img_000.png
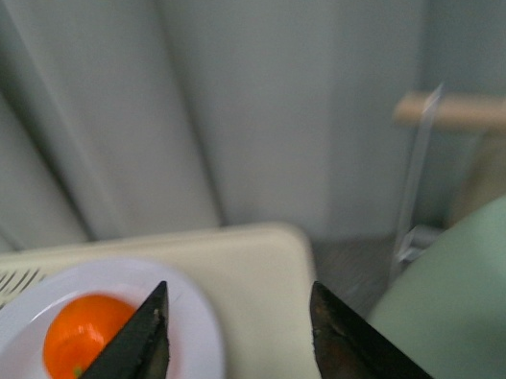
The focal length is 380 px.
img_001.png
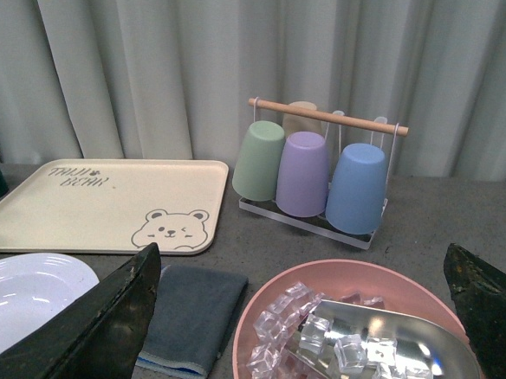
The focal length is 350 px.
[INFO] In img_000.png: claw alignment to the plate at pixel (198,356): left by 10 mm / down by 171 mm
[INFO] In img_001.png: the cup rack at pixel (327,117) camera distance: 519 mm
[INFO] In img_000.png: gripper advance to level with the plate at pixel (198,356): 115 mm
